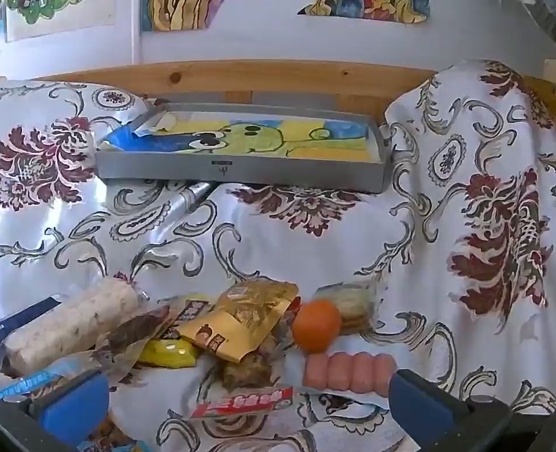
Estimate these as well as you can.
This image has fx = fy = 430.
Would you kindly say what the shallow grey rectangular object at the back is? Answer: A tray
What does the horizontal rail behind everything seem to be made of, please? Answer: Wood
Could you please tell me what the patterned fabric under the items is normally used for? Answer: Covering a surface
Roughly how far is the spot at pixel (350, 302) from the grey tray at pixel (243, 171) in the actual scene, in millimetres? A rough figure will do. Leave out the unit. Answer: 223
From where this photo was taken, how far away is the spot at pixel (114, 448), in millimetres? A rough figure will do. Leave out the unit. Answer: 210
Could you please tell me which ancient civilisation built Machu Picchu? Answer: Machu Picchu was built by the Inca.
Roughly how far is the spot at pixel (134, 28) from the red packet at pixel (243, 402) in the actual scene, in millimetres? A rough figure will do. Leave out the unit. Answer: 724
